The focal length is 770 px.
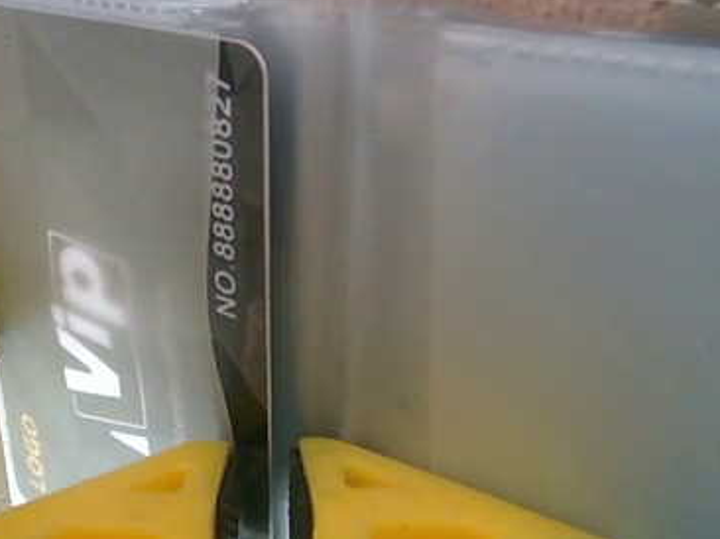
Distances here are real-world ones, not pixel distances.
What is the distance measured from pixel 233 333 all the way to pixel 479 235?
3.0cm

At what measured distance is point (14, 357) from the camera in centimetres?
11.2

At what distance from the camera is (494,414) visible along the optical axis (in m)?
0.079

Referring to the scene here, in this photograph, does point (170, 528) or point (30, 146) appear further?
point (30, 146)

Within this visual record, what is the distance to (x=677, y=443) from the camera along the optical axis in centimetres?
7.1

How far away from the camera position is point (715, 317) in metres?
0.066

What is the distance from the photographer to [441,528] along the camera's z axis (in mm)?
74

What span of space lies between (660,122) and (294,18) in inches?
1.33

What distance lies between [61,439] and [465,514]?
66 millimetres

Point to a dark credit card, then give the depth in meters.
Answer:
(101, 229), 0.091 meters

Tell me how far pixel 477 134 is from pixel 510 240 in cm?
1.0

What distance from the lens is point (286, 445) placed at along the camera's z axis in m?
0.093

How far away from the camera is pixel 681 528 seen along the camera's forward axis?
0.244ft

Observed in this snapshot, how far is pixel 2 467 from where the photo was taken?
0.131 meters

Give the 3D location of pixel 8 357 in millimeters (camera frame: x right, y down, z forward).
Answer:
(-54, 14, 114)

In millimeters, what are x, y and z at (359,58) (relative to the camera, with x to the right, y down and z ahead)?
(0, -20, 71)
